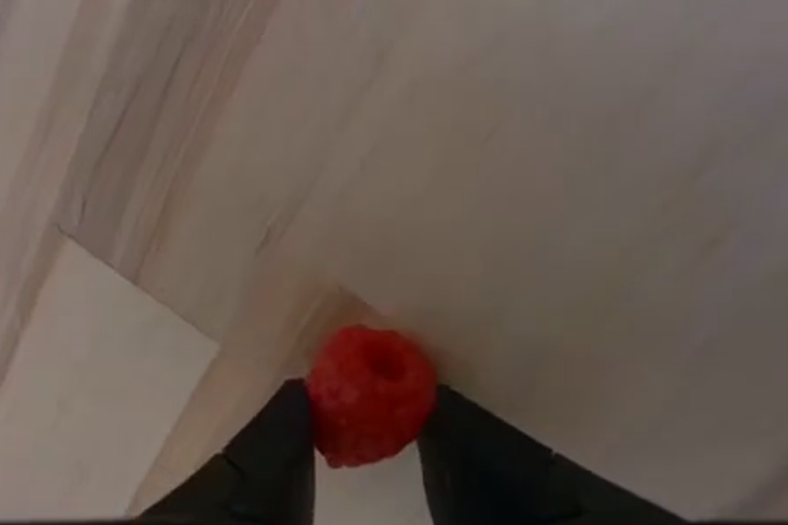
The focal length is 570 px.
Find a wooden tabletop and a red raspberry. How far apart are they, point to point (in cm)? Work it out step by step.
Wooden tabletop: at (592, 202), depth ≈ 8.9 cm
Red raspberry: at (367, 395), depth ≈ 8.8 cm
Gap across the image ≈ 4.7 cm
Depth gap = 8.9 − 8.8 = 0.1 cm
Straight-line distance = √(gap across the image² + depth gap²) = √(4.7² + 0.1²) = 4.7 cm
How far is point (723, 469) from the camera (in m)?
0.096
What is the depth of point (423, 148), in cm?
9.3
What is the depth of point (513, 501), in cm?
6.5
